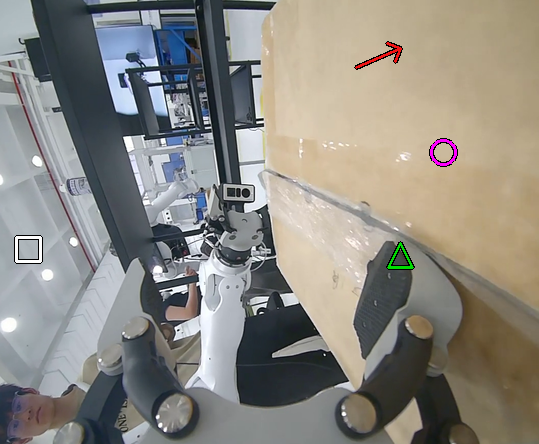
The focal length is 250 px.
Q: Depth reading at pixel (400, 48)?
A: 9.3 cm
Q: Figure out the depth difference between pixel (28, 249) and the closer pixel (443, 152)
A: 415.6 cm
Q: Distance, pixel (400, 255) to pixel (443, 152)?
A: 4.0 cm
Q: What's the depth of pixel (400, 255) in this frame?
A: 8.7 cm
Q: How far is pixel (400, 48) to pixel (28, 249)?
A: 596.4 cm
